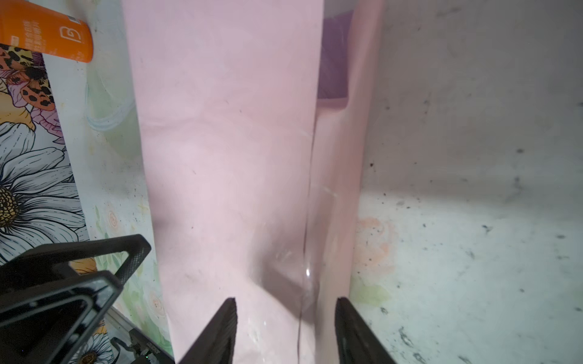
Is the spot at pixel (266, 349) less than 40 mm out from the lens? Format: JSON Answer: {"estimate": false}
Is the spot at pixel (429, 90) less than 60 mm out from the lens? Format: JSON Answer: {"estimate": false}
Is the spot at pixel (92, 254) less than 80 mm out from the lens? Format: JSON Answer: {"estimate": false}
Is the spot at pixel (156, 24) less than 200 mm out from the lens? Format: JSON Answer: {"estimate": true}
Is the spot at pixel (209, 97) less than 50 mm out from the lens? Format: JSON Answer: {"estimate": false}
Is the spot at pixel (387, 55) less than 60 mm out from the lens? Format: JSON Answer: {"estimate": false}
